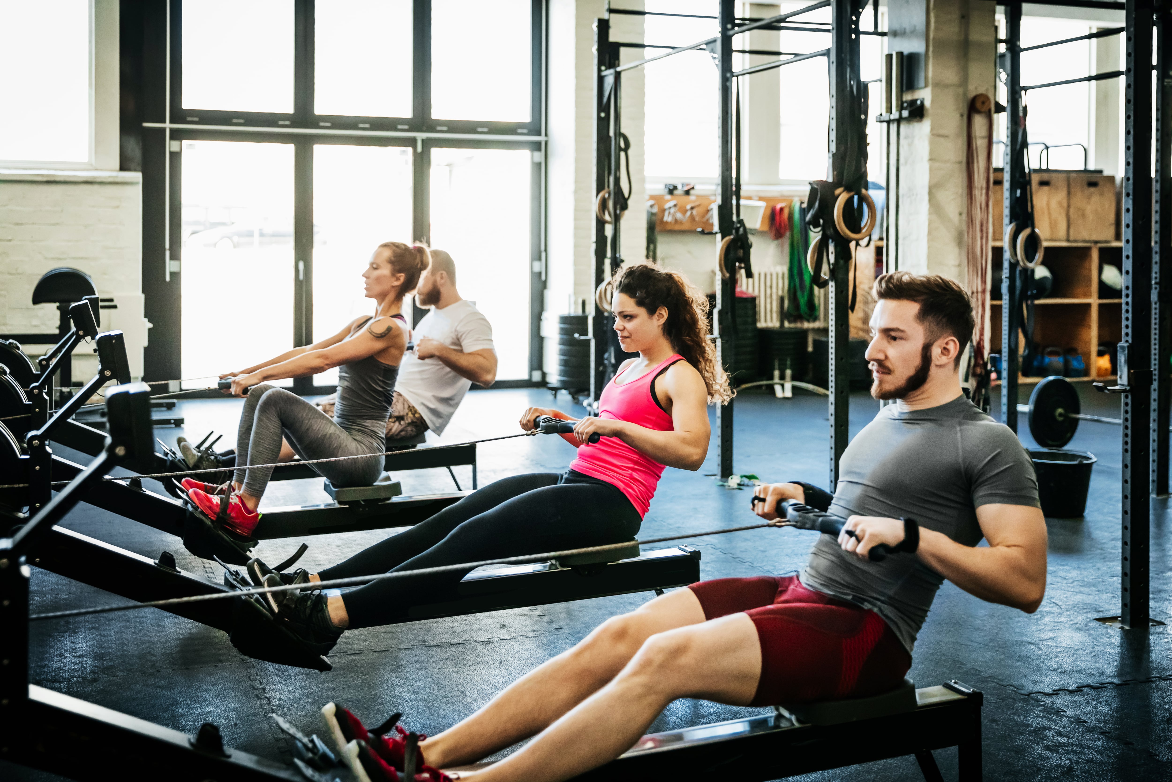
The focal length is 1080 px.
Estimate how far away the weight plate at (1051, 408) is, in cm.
504.7
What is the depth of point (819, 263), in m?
4.211
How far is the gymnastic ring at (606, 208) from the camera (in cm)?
648.4
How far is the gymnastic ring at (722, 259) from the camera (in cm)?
511.3
